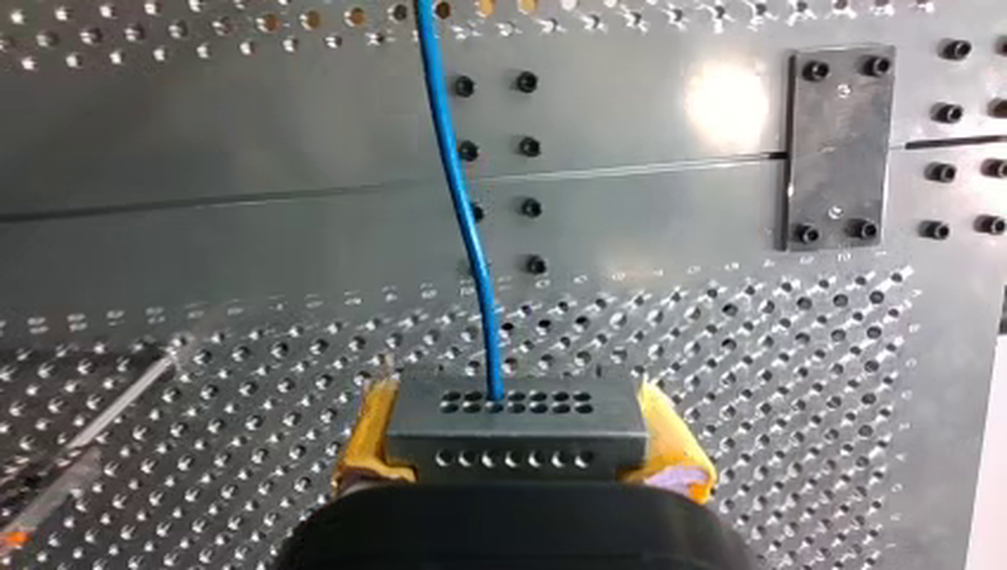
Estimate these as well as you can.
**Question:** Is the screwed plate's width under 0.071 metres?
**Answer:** Yes.

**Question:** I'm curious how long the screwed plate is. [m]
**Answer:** Around 0.098 metres, longest side.

